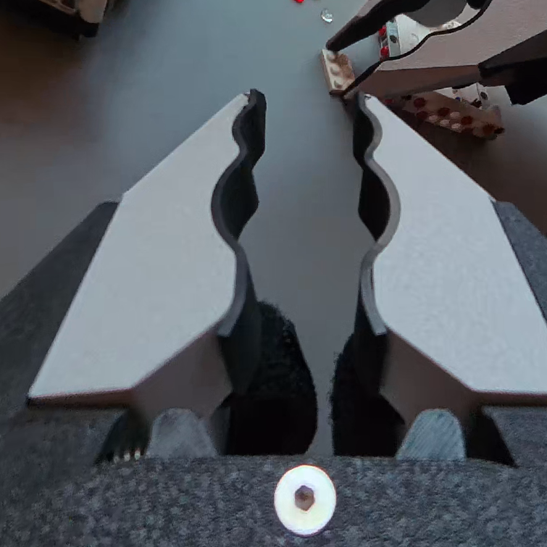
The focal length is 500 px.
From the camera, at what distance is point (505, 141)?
27.6cm

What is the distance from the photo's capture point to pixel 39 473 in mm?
65

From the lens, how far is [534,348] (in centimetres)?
7.1

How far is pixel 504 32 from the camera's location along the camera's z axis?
18.3 centimetres

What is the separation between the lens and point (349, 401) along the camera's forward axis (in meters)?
0.19

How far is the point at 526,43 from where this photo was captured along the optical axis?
179 mm

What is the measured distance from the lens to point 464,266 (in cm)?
8.2

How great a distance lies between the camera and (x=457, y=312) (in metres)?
0.08
